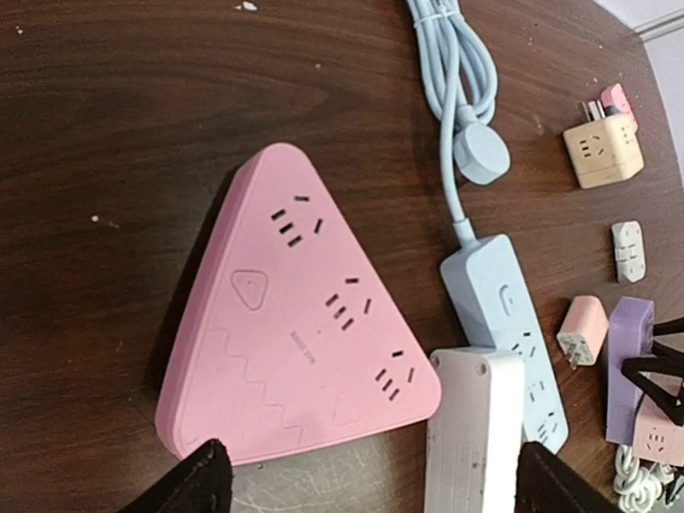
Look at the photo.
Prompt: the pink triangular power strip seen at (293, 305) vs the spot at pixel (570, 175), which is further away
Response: spot at pixel (570, 175)

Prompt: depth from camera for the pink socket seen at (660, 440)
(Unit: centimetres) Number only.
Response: 26.6

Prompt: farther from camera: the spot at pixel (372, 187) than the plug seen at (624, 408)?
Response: No.

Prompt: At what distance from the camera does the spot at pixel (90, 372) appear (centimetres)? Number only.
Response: 15.0

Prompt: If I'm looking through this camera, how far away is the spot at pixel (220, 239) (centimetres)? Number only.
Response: 15.3

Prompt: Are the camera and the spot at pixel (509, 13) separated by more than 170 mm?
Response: Yes.

